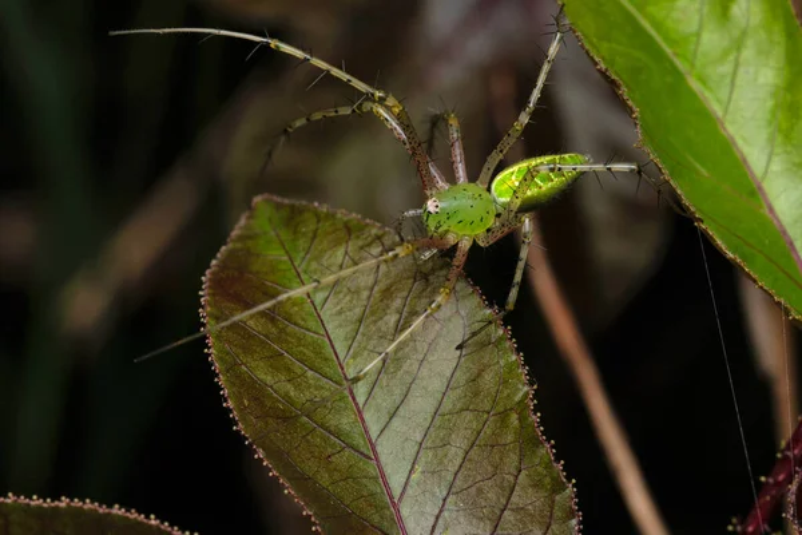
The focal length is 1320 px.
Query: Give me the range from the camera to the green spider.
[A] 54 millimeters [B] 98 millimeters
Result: B
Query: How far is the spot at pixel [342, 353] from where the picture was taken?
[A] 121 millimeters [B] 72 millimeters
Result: B
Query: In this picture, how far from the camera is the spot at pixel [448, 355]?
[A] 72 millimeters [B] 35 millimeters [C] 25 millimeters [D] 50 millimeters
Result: A
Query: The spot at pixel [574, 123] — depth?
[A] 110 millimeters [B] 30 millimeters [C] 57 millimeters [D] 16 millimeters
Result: A
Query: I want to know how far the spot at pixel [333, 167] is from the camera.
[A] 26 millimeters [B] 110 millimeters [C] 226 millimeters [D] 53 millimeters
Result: B
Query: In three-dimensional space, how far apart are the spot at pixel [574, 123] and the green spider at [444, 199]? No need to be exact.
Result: 18 millimeters
